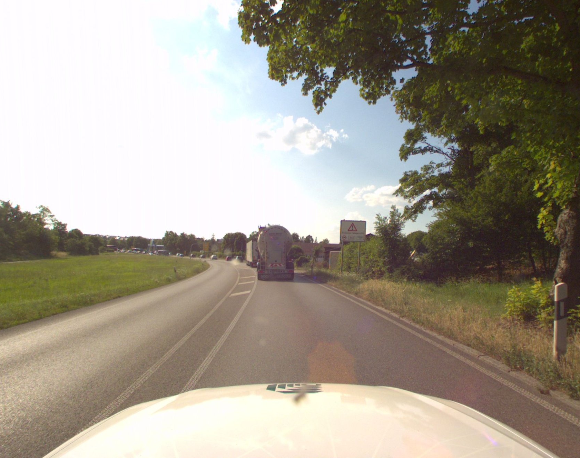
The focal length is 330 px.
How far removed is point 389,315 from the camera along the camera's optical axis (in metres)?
8.60

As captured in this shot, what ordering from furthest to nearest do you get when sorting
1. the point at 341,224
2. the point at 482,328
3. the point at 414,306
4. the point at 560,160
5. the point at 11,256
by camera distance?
the point at 11,256
the point at 341,224
the point at 414,306
the point at 560,160
the point at 482,328

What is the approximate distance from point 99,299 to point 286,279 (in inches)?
516

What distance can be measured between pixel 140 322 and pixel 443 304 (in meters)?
7.92

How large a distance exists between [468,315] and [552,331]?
2072 mm

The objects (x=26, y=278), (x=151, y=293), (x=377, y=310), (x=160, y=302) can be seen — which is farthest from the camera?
(x=26, y=278)

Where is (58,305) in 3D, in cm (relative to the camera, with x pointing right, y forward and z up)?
(-748, 1066, -245)

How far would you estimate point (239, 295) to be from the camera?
45.4ft

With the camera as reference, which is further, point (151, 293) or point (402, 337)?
point (151, 293)

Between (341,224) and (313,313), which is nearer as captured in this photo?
(313,313)

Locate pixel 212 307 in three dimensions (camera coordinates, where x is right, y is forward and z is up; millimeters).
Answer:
(-2453, 10477, -2477)

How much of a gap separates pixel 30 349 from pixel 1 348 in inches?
26.7

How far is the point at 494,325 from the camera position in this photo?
5.71m

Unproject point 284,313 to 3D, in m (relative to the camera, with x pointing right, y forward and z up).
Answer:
(-0.16, 9.12, -2.33)

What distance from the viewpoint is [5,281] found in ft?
92.4

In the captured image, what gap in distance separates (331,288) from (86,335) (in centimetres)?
1147

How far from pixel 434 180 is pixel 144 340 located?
2233 centimetres

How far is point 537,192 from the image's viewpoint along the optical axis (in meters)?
6.17

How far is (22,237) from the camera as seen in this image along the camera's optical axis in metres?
79.9

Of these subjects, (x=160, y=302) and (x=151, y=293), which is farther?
(x=151, y=293)

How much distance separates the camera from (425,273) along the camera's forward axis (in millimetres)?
17847

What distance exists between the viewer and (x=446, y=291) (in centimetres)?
1297

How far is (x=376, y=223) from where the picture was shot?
20243mm
